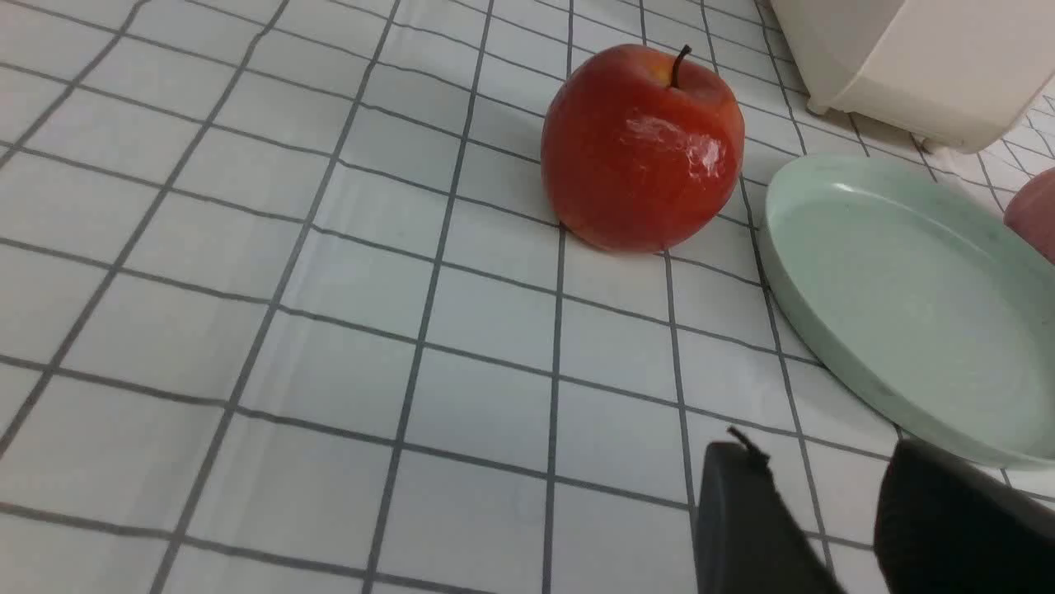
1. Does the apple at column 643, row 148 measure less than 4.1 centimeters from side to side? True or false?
False.
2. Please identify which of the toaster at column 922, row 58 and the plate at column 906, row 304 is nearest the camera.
plate
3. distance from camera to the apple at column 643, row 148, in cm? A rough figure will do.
26
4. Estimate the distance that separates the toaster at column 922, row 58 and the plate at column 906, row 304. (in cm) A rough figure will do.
15
